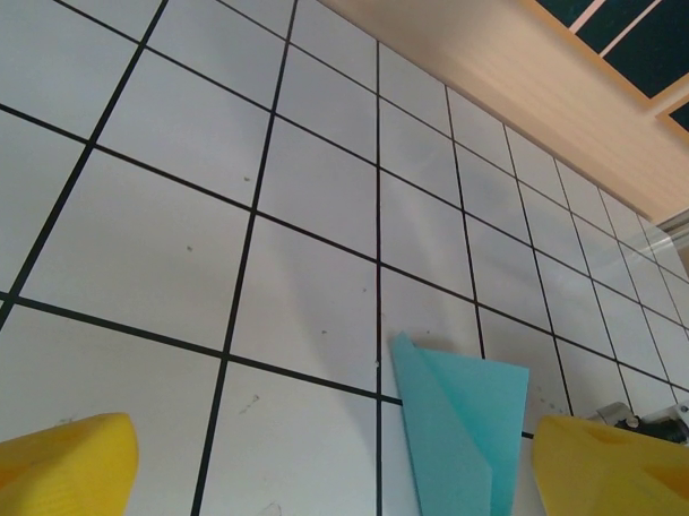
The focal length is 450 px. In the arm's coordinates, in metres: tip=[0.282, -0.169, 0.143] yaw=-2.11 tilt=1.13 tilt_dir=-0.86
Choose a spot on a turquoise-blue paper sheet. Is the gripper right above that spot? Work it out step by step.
Turquoise-blue paper sheet: pixel (463, 402)
Where the gripper would land: (159, 497)
Gap right in the picture ≈ 0.148 m
Gap up in the picture ≈ 0.053 m
Picture right, in the arm's axes = (cos(yaw), sin(yaw)) = (cos(-2.11), sin(-2.11)) = (-0.513, -0.858)
Picture up, in the arm's axes = (-sin(yaw), cos(yaw)) = (0.858, -0.513)
Move = gap right · picture right + gap up · picture up = 0.148 · (-0.513, -0.858) + 0.053 · (0.858, -0.513) = (-0.030, -0.154) m
Target = tip + move = (0.282, -0.169) + (-0.030, -0.154) = (0.252, -0.323) m
Distance to move = √((-0.030)² + (-0.154)²) = 0.157 m
Lined up (within 0.02 m)? 0.157 ≥ 0.02, so no
